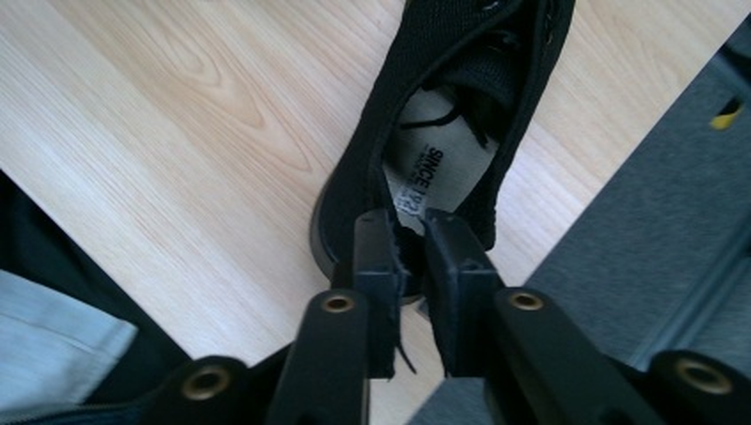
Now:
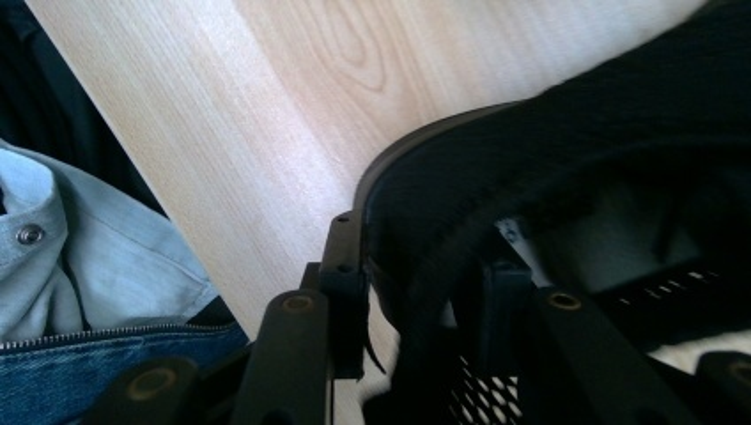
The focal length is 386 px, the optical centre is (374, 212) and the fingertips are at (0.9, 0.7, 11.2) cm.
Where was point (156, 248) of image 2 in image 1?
[41, 323]
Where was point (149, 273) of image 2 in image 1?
[31, 352]
